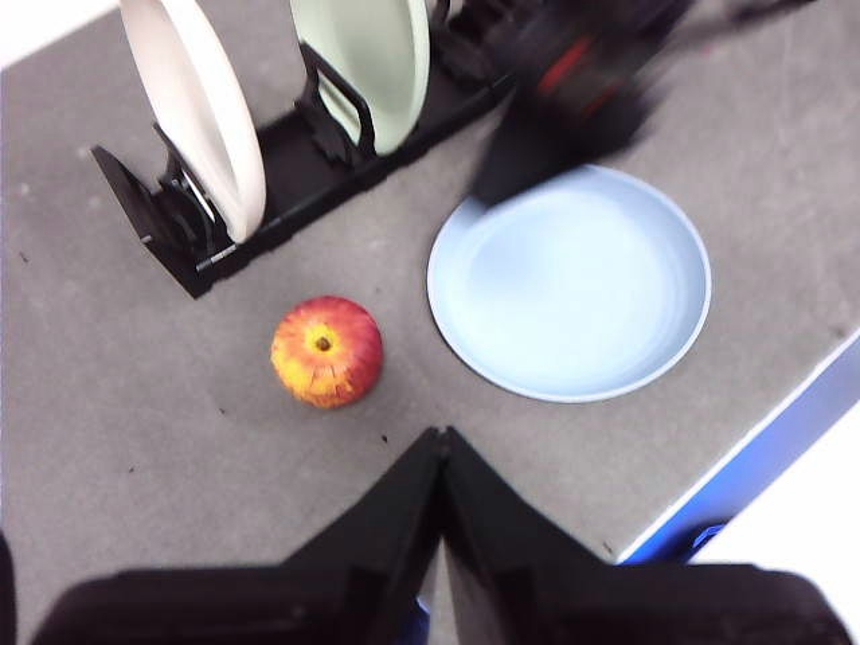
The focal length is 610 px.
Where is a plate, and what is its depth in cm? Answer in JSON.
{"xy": [569, 292], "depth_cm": 45.2}
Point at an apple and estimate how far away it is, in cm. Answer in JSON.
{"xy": [327, 346], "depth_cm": 41.9}
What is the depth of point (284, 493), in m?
0.414
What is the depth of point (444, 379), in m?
0.438
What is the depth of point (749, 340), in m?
0.421
